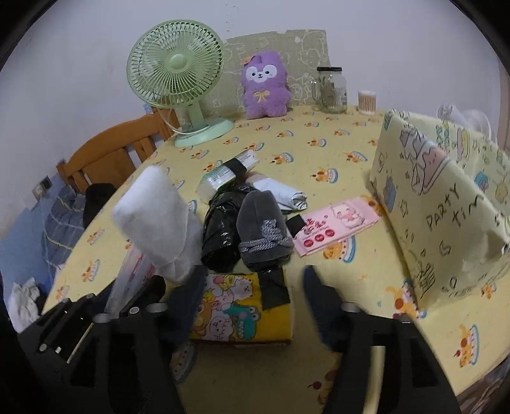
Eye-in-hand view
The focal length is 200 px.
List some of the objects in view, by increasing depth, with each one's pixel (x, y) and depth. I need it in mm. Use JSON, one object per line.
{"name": "yellow cartoon box", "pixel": [230, 310], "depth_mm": 115}
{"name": "gray velvet pouch", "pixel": [265, 244], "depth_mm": 136}
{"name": "black plastic bag", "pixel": [220, 253], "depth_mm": 156}
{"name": "pink tissue packet", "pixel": [324, 227], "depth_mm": 172}
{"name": "white cloth roll", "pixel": [287, 198], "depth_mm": 196}
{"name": "glass mason jar", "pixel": [329, 90], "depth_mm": 430}
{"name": "purple plush toy", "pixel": [263, 78], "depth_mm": 447}
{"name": "wooden chair", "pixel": [105, 158], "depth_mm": 725}

